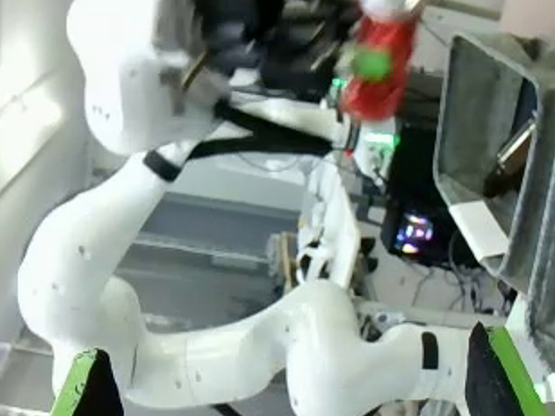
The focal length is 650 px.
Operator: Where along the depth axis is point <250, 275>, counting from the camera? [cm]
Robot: The depth is 538.8 cm.
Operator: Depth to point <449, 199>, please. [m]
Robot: Close to 0.829 m.
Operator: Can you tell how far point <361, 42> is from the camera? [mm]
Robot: 514 mm.
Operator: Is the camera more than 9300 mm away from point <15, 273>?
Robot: No.
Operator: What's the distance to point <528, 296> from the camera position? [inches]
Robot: Depth: 22.5 in.
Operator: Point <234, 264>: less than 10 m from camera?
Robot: Yes.
